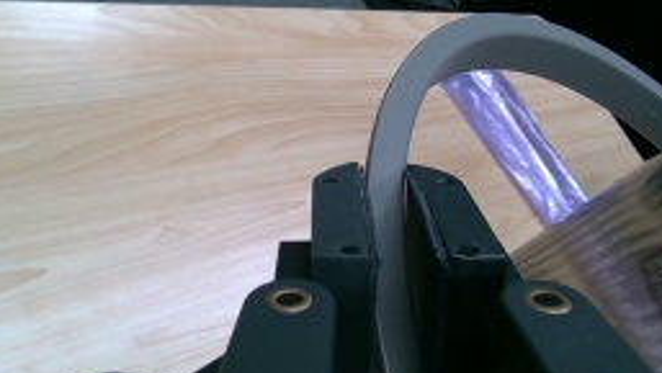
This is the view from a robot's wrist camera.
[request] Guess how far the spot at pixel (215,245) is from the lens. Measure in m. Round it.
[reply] By my estimate, the spot at pixel (215,245) is 0.36 m from the camera.
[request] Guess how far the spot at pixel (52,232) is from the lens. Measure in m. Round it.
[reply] By my estimate, the spot at pixel (52,232) is 0.32 m from the camera.
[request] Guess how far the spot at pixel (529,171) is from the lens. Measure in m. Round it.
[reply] By my estimate, the spot at pixel (529,171) is 0.56 m from the camera.
